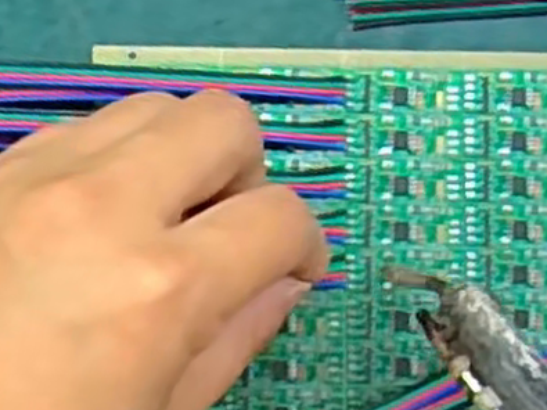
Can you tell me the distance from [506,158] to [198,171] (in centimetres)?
9.7

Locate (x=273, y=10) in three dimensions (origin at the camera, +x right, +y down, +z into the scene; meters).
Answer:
(0.000, -0.052, 0.265)

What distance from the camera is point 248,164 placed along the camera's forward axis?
22.9 cm

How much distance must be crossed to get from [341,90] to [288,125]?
17mm

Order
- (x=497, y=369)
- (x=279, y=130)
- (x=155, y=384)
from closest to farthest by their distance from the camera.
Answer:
(x=155, y=384) → (x=497, y=369) → (x=279, y=130)

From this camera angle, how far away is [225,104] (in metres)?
0.22

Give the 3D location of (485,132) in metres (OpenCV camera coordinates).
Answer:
(0.057, -0.020, 0.267)

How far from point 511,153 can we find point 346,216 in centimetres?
4.8

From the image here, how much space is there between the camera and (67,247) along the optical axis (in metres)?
0.19

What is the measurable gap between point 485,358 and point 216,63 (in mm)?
104

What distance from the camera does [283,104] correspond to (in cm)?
26.3

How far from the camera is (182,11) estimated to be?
0.26 metres

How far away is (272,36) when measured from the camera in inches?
10.47

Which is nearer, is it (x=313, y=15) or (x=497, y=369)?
(x=497, y=369)

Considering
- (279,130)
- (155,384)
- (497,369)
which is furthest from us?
(279,130)

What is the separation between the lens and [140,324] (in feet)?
0.60

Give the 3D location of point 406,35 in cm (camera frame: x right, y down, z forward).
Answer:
(3.6, -4.6, 26.7)

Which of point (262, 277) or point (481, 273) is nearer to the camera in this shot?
point (262, 277)

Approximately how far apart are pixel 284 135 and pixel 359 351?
0.06m

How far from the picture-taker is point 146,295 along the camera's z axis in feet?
0.60

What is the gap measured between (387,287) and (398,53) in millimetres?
63

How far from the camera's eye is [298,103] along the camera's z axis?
0.26 metres

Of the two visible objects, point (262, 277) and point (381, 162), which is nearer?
point (262, 277)
